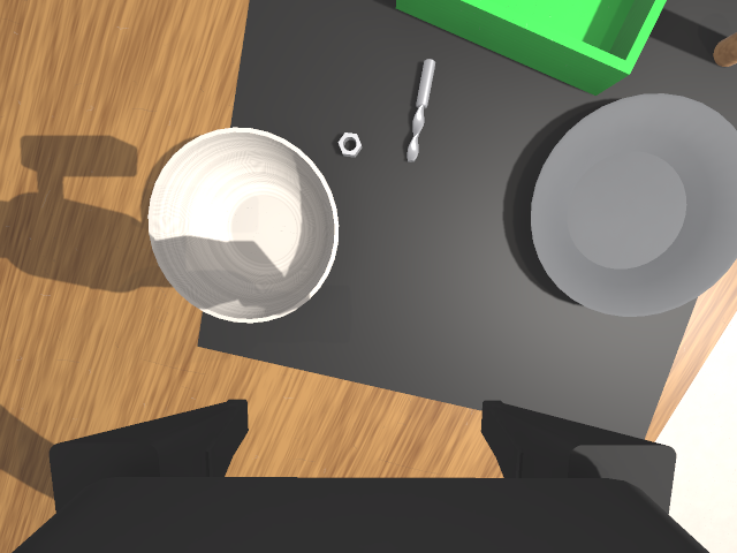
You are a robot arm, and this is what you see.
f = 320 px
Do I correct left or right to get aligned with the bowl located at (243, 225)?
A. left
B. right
A. left
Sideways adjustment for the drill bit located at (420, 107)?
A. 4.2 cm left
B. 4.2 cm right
B. 4.2 cm right
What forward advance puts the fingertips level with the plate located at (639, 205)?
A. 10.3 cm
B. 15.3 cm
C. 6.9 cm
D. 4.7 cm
B. 15.3 cm
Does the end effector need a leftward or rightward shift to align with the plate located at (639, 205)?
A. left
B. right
B. right
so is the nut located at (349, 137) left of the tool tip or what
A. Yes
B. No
A. Yes
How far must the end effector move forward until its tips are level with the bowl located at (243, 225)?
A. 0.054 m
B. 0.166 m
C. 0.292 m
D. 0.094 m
B. 0.166 m
